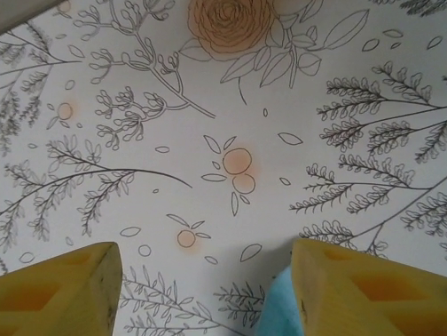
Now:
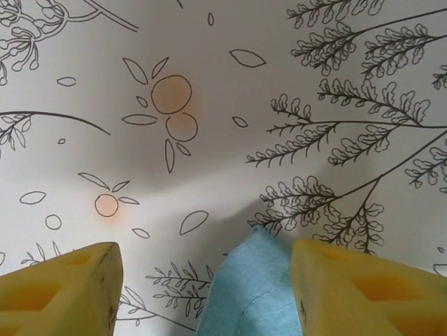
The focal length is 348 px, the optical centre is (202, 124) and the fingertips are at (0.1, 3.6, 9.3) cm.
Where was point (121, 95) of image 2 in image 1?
[201, 160]
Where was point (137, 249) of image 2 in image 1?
[207, 272]
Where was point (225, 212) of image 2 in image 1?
[274, 245]
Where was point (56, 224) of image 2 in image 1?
[146, 252]
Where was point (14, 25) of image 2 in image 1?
[127, 110]
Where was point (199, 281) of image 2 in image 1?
[254, 298]
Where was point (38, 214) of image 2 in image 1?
[133, 244]
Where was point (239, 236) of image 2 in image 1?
[284, 262]
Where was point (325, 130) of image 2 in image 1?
[344, 188]
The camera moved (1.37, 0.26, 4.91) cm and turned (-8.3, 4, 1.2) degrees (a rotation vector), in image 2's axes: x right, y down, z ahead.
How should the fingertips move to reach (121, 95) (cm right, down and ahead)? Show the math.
In image 1: (201, 160)
Lens distortion: small
Without the rotation = (201, 160) rotated by (8.3, -4, -1.2) degrees = (177, 110)
Disparity in x = 177 - 121 = 56 px
Pixels from centre = 177 - 202 = -25 px
Depth = (focal length * move right - pixels from centre * move ahead) / disparity = (348 * 1.37 - (-25) * 4.91) / 56 = (476.76 - (-122.75)) / 56 = 599.51 / 56 = 10.7 cm
Right of the camera = (x - centre x) * depth / focal length = (121 - 202) * 10.7 / 348 = -2.5 cm
Down from the camera = (y - centre y) * depth / focal length = (95 - 124) * 10.7 / 348 = -0.9 cm
From the fingertips = (right, down, depth) - fingertips = (-2.5, -0.9, 10.7) - (0.1, 3.6, 9.3) = (-2.6, -4.5, 1.4) cm
Between the fingers? no
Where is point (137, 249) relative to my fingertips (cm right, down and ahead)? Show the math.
In image 1: (207, 272)
Lens distortion: small
Without the rotation = (207, 272) rotated by (8.3, -4, -1.2) degrees = (185, 216)
Disparity in x = 185 - 137 = 48 px
Pixels from centre = 185 - 202 = -17 px
Depth = (focal length * move right - pixels from centre * move ahead) / disparity = (348 * 1.37 - (-17) * 4.91) / 48 = (476.76 - (-83.47)) / 48 = 560.23 / 48 = 11.7 cm
Right of the camera = (x - centre x) * depth / focal length = (137 - 202) * 11.7 / 348 = -2.2 cm
Down from the camera = (y - centre y) * depth / focal length = (249 - 124) * 11.7 / 348 = 4.2 cm
From the fingertips = (right, down, depth) - fingertips = (-2.2, 4.2, 11.7) - (0.1, 3.6, 9.3) = (-2.3, 0.6, 2.4) cm
Between the fingers? no
